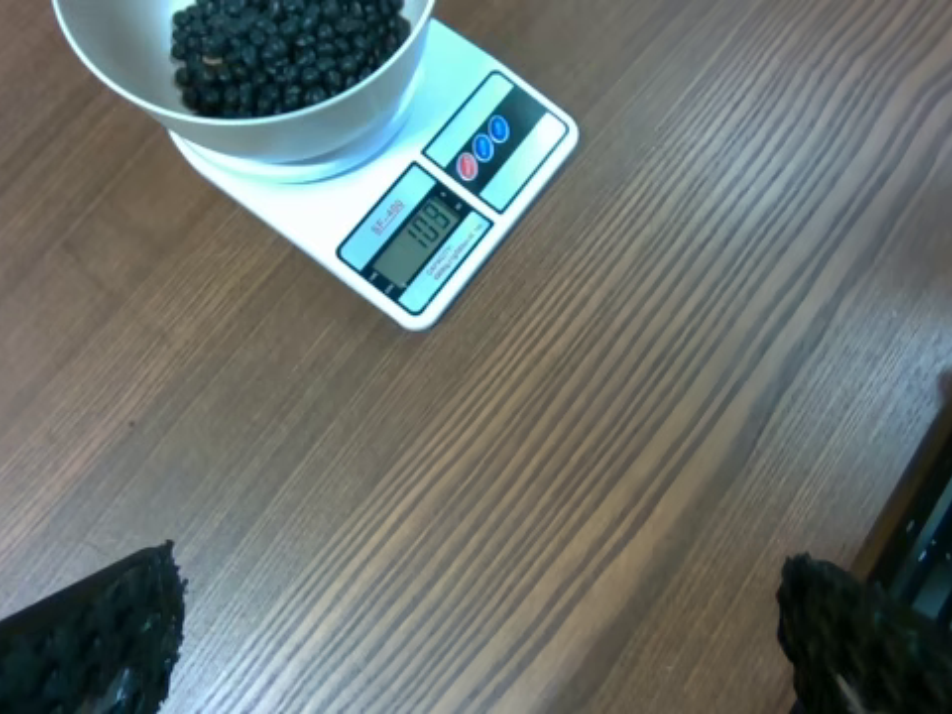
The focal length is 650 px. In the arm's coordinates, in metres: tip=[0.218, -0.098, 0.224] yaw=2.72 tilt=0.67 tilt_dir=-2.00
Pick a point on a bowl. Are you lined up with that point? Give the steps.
Bowl: at (118, 30)
Where the gripper would land if lowered straight down: (490, 525)
Offset right in the image ≈ -0.176 m
Offset up in the image ≈ 0.225 m
Image right, in the arm's axes = (cos(yaw), sin(yaw)) = (cos(2.72), sin(2.72)) = (-0.912, 0.409)
Image up, in the arm's axes = (-sin(yaw), cos(yaw)) = (-0.409, -0.912)
Move = offset right * image right + offset up * image up = -0.176 * (-0.912, 0.409) + 0.225 * (-0.409, -0.912) = (0.068, -0.277) m
Target = tip + move = (0.218, -0.098) + (0.068, -0.277) = (0.286, -0.375) m
Length of the move = sqrt(0.068^2 + (-0.277)^2) = 0.285 m
Lined up (within 0.02 m)? 0.285 >= 0.02, so no
